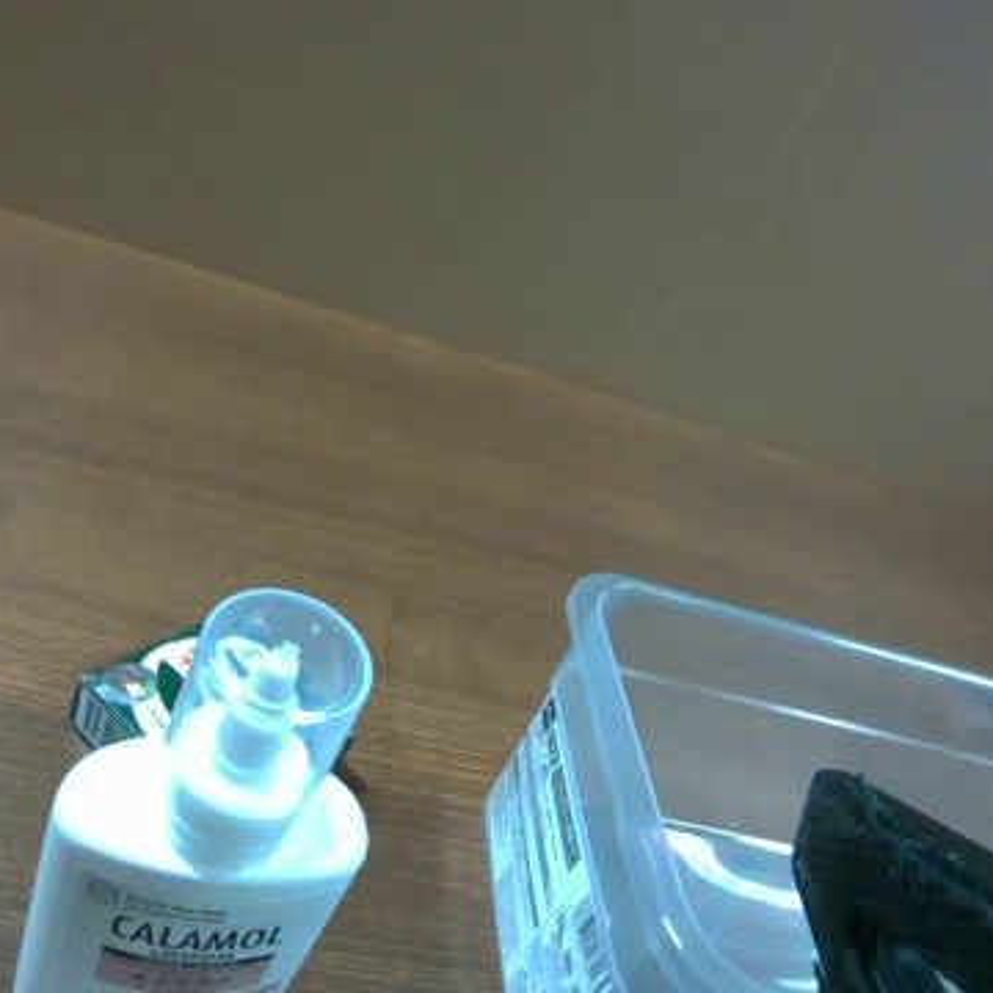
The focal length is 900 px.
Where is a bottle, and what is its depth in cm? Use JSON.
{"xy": [208, 837], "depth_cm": 15.3}
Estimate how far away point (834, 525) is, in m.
0.603
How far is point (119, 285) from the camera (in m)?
0.540
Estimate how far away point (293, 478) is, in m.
0.439
